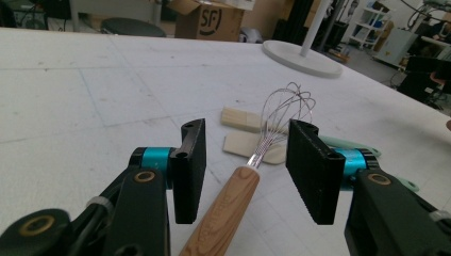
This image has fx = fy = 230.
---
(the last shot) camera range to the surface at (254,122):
27 cm
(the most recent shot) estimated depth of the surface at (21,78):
24 cm
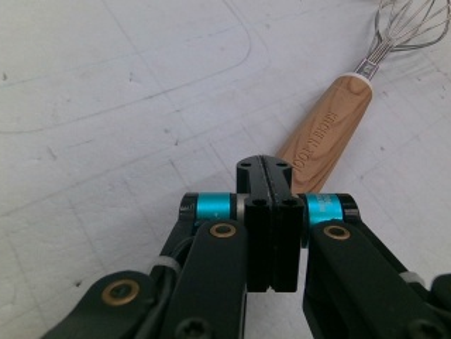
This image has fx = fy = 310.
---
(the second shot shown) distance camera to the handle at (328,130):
13 cm
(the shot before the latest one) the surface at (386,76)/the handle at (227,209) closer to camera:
the handle at (227,209)
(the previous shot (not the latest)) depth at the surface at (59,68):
27 cm
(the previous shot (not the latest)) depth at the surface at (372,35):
375 cm
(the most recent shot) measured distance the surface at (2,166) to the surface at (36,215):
2 cm
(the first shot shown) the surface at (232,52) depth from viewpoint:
49 cm
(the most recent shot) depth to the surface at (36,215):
10 cm
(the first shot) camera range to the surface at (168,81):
31 cm
